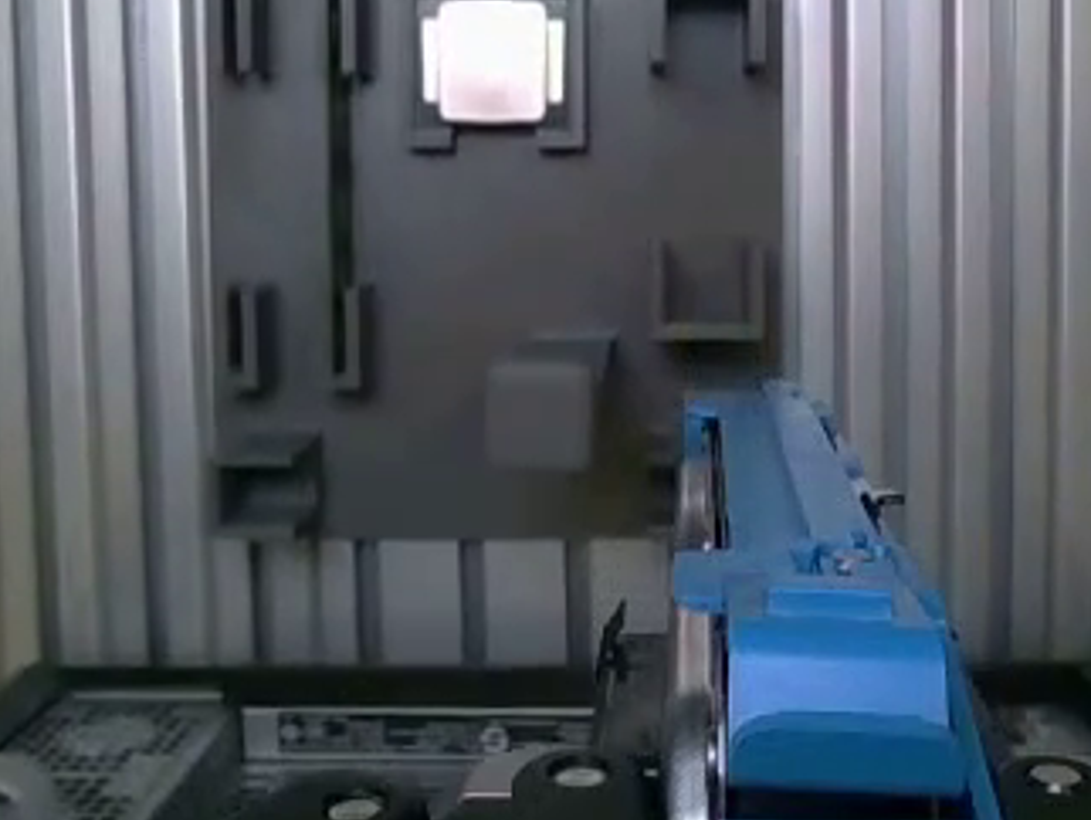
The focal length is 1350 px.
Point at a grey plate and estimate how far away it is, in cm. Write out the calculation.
Location: (489, 249)
Endpoints: (208, 240), (780, 240)
Span in the image = 780 - 208 = 572 px
Physical span: about 20.7 cm
Distance from the camera = focal length * physical span / span in the image = 1350 * 20.7 / 572 = 48.9 cm
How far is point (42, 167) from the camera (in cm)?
48.8
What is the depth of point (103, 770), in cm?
42.9
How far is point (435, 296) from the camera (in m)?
0.49
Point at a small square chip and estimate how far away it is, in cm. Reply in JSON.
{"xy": [492, 62], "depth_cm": 47.3}
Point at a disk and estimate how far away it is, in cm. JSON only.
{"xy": [818, 706], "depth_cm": 11.3}
